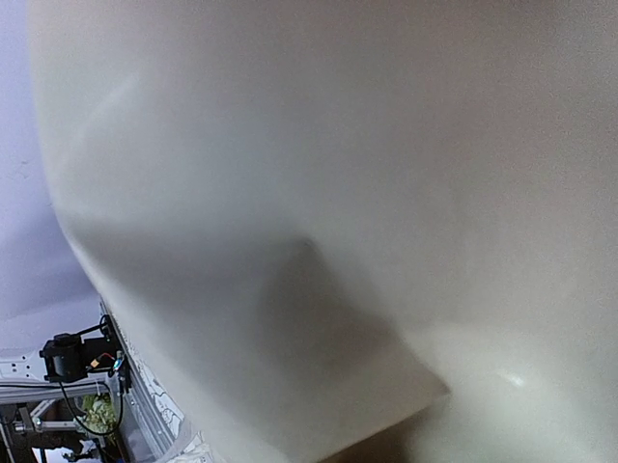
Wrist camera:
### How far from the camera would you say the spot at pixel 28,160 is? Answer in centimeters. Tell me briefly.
Looking through the camera, the spot at pixel 28,160 is about 51 cm away.

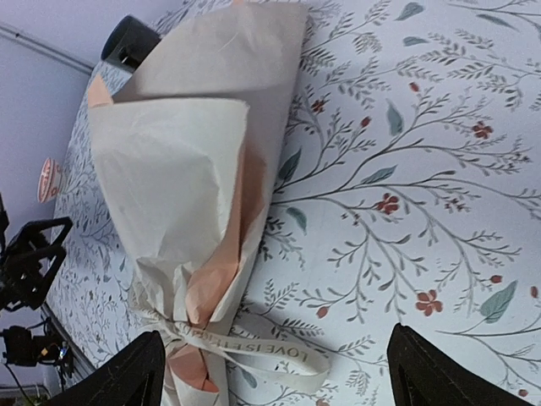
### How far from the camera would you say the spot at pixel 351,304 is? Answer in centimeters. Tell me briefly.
Looking through the camera, the spot at pixel 351,304 is about 20 cm away.

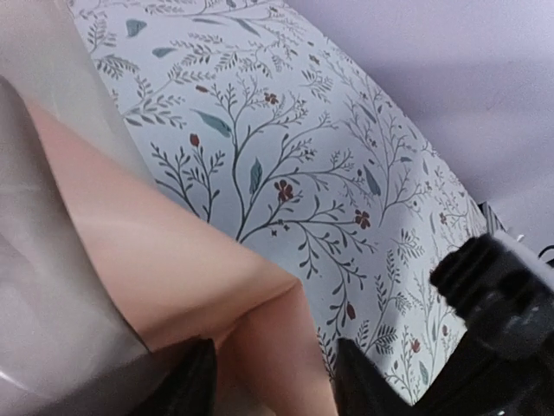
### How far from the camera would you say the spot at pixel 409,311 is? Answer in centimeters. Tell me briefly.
Looking through the camera, the spot at pixel 409,311 is about 22 cm away.

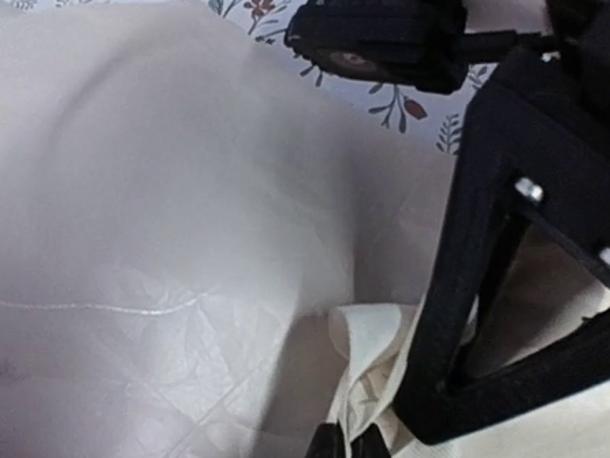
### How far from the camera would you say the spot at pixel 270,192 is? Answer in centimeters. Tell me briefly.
Looking through the camera, the spot at pixel 270,192 is about 16 cm away.

